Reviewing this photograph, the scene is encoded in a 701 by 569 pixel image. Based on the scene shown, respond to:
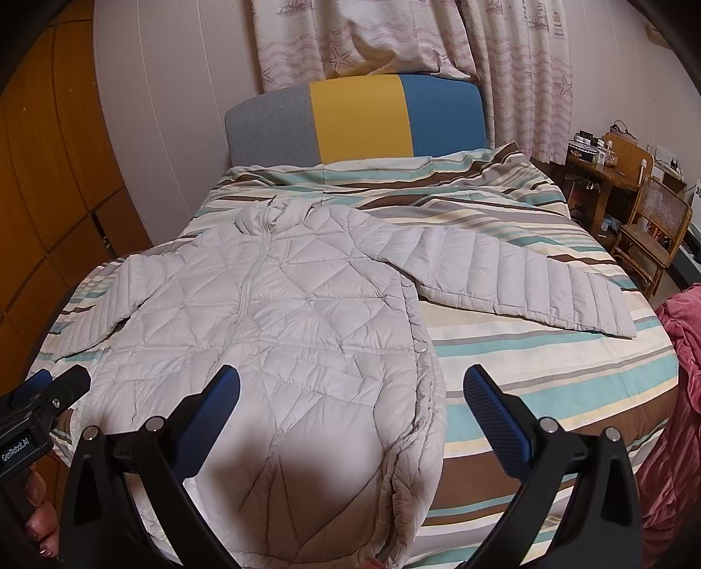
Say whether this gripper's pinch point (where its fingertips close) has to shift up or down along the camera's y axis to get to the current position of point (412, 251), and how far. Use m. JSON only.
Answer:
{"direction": "up", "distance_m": 0.103}

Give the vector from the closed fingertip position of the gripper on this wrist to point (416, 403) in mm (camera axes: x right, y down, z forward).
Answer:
(62, 67, 106)

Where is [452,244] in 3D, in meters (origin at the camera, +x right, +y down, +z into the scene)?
(0.166, -0.081, 0.409)

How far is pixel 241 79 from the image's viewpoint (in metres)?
0.946

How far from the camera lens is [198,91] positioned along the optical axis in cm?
94.3

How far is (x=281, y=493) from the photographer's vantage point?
0.182 meters

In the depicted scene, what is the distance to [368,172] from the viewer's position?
37.74 inches

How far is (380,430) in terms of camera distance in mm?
224

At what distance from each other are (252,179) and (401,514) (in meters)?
1.062

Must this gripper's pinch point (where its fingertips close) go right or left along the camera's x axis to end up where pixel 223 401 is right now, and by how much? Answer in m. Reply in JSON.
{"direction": "left", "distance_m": 0.051}

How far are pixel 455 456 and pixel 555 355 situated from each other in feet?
0.613

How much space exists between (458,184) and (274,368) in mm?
913

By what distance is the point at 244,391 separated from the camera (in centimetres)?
25.4

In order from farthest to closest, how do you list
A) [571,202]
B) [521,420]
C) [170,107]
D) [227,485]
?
[571,202], [170,107], [227,485], [521,420]

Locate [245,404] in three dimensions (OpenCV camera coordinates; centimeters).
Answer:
(-10.6, 11.2, 24.4)

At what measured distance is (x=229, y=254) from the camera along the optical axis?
0.473 metres

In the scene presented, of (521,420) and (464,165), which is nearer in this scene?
(521,420)

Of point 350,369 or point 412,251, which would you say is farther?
point 412,251

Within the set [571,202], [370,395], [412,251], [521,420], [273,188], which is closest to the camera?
[521,420]

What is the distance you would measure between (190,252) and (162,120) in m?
1.252

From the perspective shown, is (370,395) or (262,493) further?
(370,395)

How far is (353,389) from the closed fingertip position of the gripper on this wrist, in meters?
0.144

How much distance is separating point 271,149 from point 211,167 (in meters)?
0.559

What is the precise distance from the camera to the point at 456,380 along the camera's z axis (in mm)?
274

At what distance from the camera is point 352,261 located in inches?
16.41

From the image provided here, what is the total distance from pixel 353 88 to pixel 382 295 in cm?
97.4

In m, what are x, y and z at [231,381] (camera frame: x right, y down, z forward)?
(-0.050, 0.037, 0.103)
